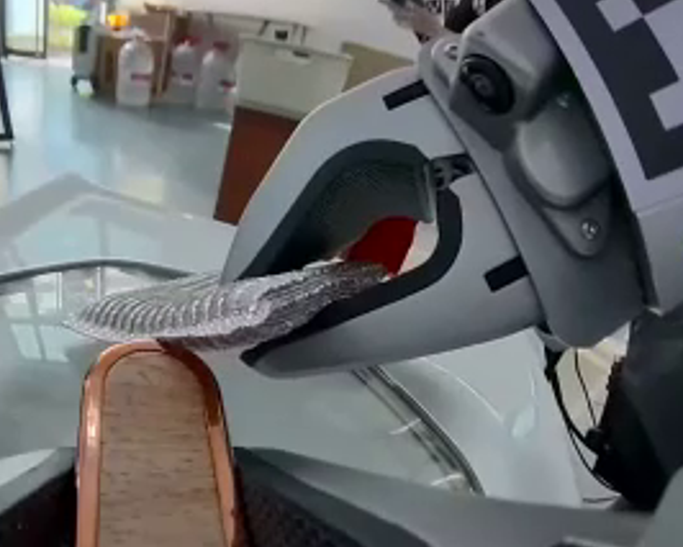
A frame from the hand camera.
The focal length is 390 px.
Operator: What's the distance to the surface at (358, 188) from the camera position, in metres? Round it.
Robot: 0.16 metres.
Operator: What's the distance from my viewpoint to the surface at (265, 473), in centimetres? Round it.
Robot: 9 centimetres.
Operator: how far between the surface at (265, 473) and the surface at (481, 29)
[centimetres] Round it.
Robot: 13 centimetres.
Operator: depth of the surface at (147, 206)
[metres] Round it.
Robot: 0.29 metres.
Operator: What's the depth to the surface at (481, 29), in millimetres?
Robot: 106 millimetres.
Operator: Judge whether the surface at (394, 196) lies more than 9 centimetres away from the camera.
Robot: Yep.
